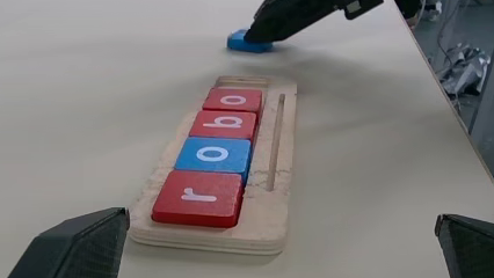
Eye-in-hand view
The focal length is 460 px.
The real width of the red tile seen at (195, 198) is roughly 0.03 meters.
